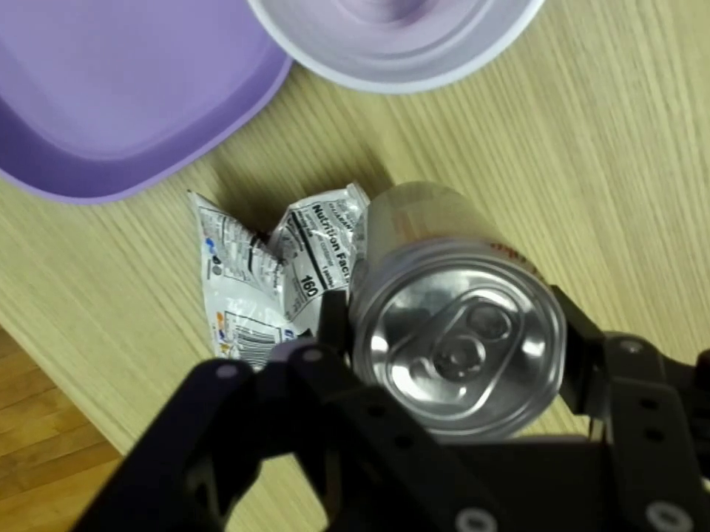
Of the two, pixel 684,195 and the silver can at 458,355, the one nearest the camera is the silver can at 458,355.
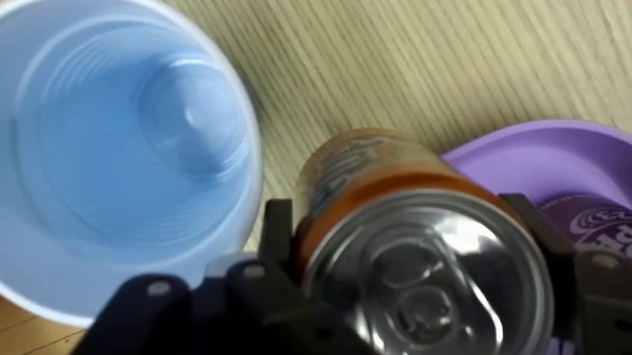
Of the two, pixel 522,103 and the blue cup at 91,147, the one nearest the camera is the blue cup at 91,147.
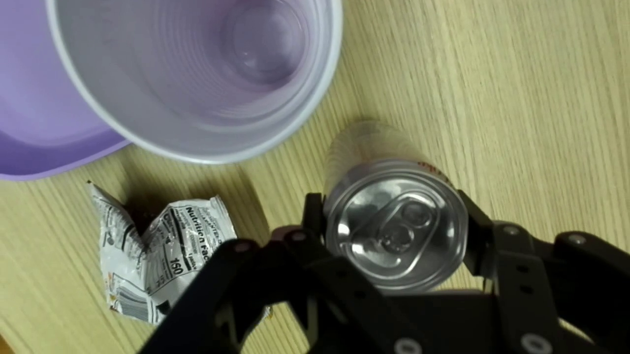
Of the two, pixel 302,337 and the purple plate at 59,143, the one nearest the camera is the purple plate at 59,143.
